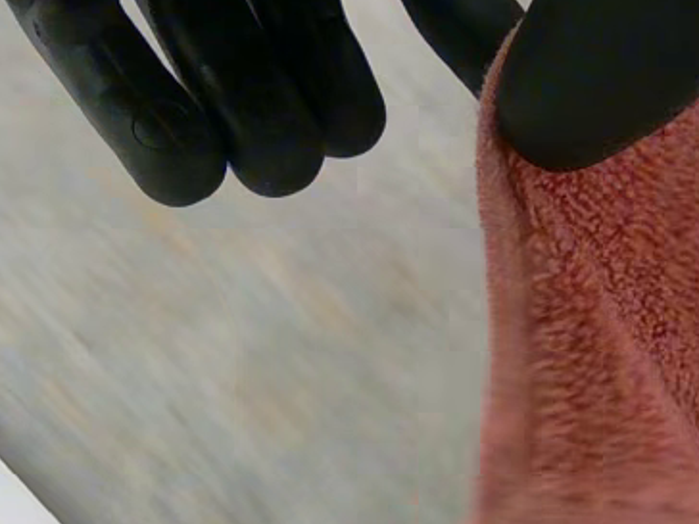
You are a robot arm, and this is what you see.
- How far into the scene is point column 179, row 475, counting from the camera? No need to be exact.
- 0.61 m from the camera.
- Calculate the distance from point column 377, row 382 to point column 143, row 365. No need to be exact.
- My estimate is 0.19 m.
- How far apart, point to point, are point column 35, row 350 and point column 237, row 519? No need to be exact.
- That's roughly 0.21 m.
- Determine whether point column 143, row 365 is positioned at a distance of less than 0.3 m from the camera. Return a boolean.
- false
- please estimate depth for point column 169, row 486
No need to be exact.
- Close to 0.62 m.
- How far does the camera sit from point column 404, row 315? No need to be exact.
- Approximately 0.58 m.
- Tell me the distance from the viewpoint to point column 237, row 519. No need to be exact.
- The depth is 0.61 m.
- In this picture, how far from the camera is point column 35, row 350? No need to be exact.
- Roughly 0.63 m from the viewpoint.
